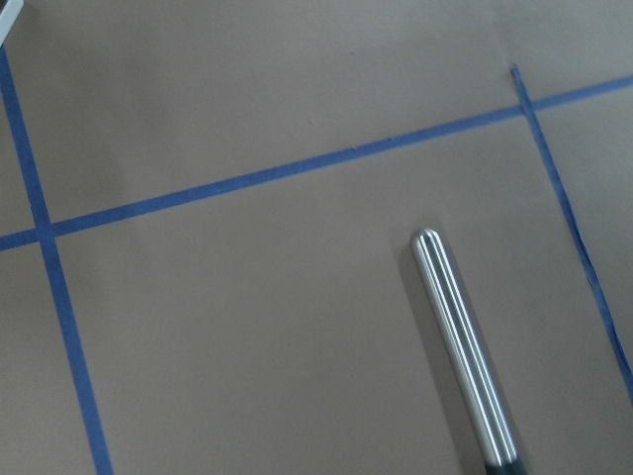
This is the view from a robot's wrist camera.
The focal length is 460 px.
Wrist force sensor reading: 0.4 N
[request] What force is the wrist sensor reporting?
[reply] 0.4 N
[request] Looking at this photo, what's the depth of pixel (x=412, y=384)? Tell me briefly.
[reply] 34.9 cm or so.
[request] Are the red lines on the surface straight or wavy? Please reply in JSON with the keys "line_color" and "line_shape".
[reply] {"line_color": "blue, not red", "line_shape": "straight"}
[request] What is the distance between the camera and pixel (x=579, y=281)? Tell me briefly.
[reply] Maybe 39.0 cm.
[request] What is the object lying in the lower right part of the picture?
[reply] A shiny metal rod
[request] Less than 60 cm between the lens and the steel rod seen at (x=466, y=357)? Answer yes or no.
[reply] Yes.
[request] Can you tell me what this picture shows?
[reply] A shiny metal rod with a dark end lies on a plain grey-brown surface marked with crossing blue lines, and part of a white object pokes in at the top left corner.
